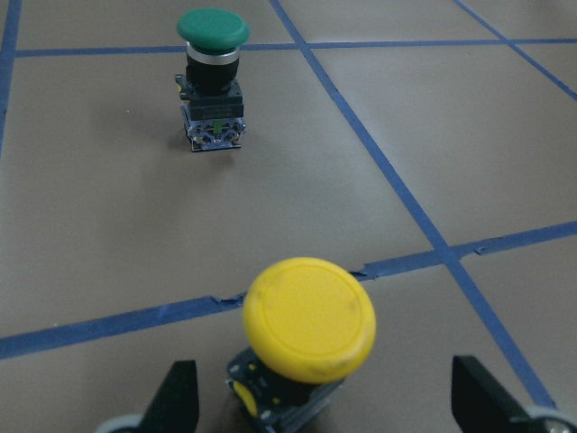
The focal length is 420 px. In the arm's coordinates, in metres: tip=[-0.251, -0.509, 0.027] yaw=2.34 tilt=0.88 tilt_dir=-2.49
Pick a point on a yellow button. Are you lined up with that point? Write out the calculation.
Yellow button: at (309, 325)
Where the gripper would land if lowered vertically: (321, 370)
Offset right in the image ≈ -0.014 m
Offset up in the image ≈ -0.010 m (measured in the arm's xy plane; from this camera angle, the point appears above the landing spot)
Image right, in the arm's axes = (cos(yaw), sin(yaw)) = (cos(2.34), sin(2.34)) = (-0.696, 0.718)
Image up, in the arm's axes = (-sin(yaw), cos(yaw)) = (-0.718, -0.696)
Move = offset right * image right + offset up * image up = -0.014 * (-0.696, 0.718) + (-0.010) * (-0.718, -0.696) = (0.017, -0.003) m
New position = tip + move = (-0.251, -0.509) + (0.017, -0.003) = (-0.234, -0.512) m
Length of the move = sqrt(0.017^2 + (-0.003)^2) = 0.017 m
Lined up (within 0.02 m)? 0.017 < 0.02, so yes
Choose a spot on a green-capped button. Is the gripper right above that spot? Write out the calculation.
Green-capped button: at (214, 72)
Where the gripper would land if lowered vertically: (321, 370)
Offset right in the image ≈ -0.058 m
Offset up in the image ≈ 0.150 m
Image right, in the arm's axes = (cos(yaw), sin(yaw)) = (cos(2.34), sin(2.34)) = (-0.696, 0.718)
Image up, in the arm's axes = (-sin(yaw), cos(yaw)) = (-0.718, -0.696)
Move = offset right * image right + offset up * image up = -0.058 * (-0.696, 0.718) + 0.150 * (-0.718, -0.696) = (-0.067, -0.146) m
New position = tip + move = (-0.251, -0.509) + (-0.067, -0.146) = (-0.318, -0.655) m
Length of the move = sqrt((-0.067)^2 + (-0.146)^2) = 0.161 m
Lined up (within 0.02 m)? 0.161 >= 0.02, so no
